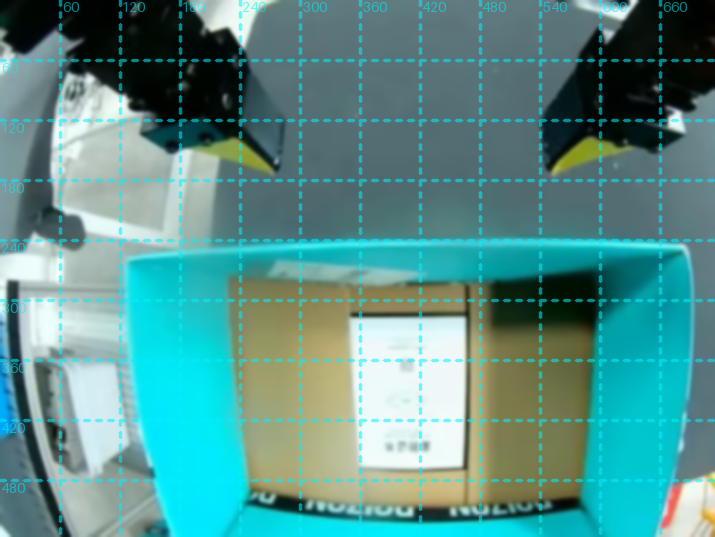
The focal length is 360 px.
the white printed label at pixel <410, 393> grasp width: 11.3 centimetres
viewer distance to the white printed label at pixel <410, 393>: 34.5 centimetres
